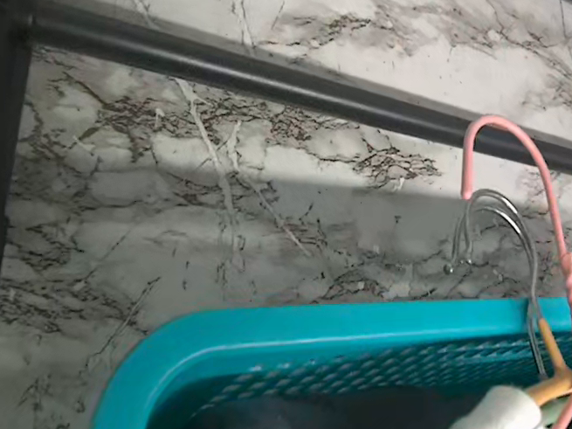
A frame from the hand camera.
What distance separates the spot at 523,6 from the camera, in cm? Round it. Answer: About 46 centimeters
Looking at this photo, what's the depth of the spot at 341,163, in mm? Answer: About 341 millimeters
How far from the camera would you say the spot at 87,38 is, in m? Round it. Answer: About 0.26 meters
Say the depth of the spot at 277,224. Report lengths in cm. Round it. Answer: About 31 centimeters
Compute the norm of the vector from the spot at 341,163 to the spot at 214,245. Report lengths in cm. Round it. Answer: About 9 centimeters
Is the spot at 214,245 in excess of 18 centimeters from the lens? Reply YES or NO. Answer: YES
